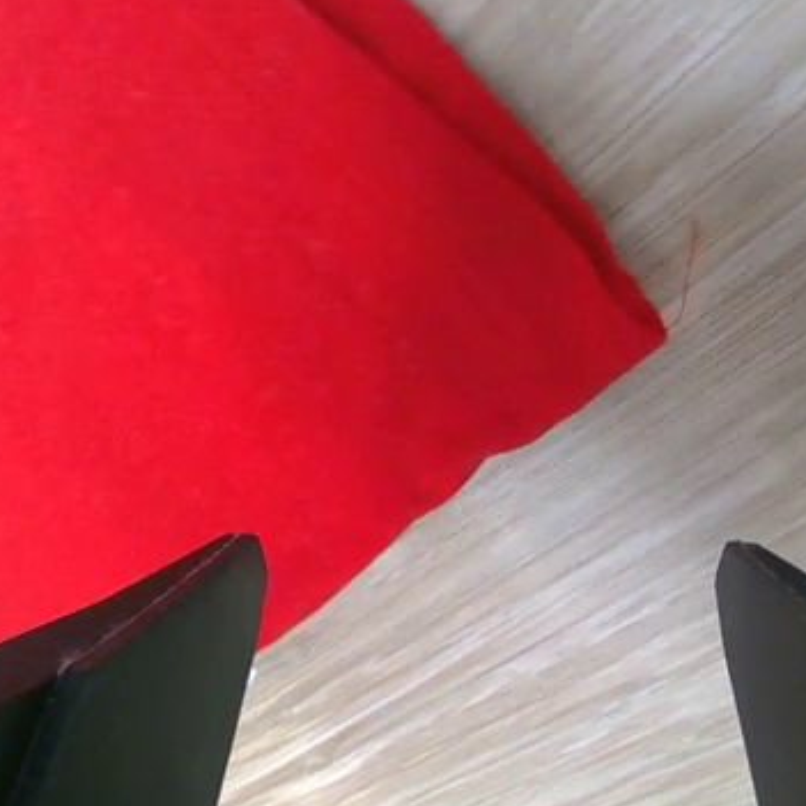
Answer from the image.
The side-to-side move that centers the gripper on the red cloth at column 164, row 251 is 7 centimeters left.
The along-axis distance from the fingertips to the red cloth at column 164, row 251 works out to 7 centimeters.
